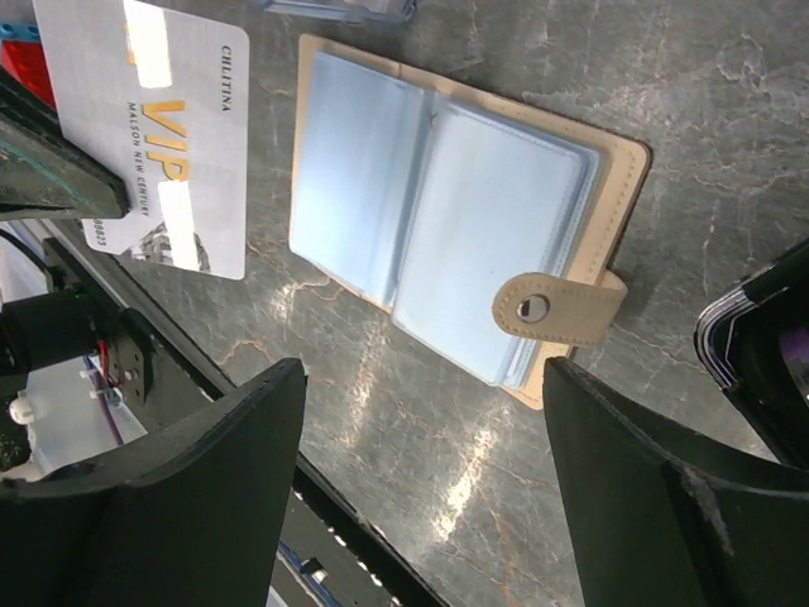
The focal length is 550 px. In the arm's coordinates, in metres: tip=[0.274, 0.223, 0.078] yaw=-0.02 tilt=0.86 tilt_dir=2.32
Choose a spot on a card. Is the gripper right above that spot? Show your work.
Card: at (145, 62)
Where the gripper would land: (545, 305)
Offset right in the image ≈ -0.072 m
Offset up in the image ≈ 0.080 m
Image right, in the arm's axes = (cos(yaw), sin(yaw)) = (cos(-0.02), sin(-0.02)) = (1.000, -0.020)
Image up, in the arm's axes = (-sin(yaw), cos(yaw)) = (0.020, 1.000)
Move = offset right × image right + offset up × image up = -0.072 × (1.000, -0.020) + 0.080 × (0.020, 1.000) = (-0.070, 0.081) m
New position = tip + move = (0.274, 0.223) + (-0.070, 0.081) = (0.204, 0.304) m
Distance to move = √((-0.070)² + 0.081²) = 0.107 m
Lined up (within 0.02 m)? 0.107 ≥ 0.02, so no
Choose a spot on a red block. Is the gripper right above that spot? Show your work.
Red block: at (23, 57)
Where the gripper would land: (545, 305)
Offset right in the image ≈ -0.422 m
Offset up in the image ≈ 0.116 m
Image right, in the arm's axes = (cos(yaw), sin(yaw)) = (cos(-0.02), sin(-0.02)) = (1.000, -0.020)
Image up, in the arm's axes = (-sin(yaw), cos(yaw)) = (0.020, 1.000)
Move = offset right × image right + offset up × image up = -0.422 × (1.000, -0.020) + 0.116 × (0.020, 1.000) = (-0.420, 0.124) m
New position = tip + move = (0.274, 0.223) + (-0.420, 0.124) = (-0.146, 0.347) m
Distance to move = √((-0.420)² + 0.124²) = 0.438 m
Lined up (within 0.02 m)? 0.438 ≥ 0.02, so no
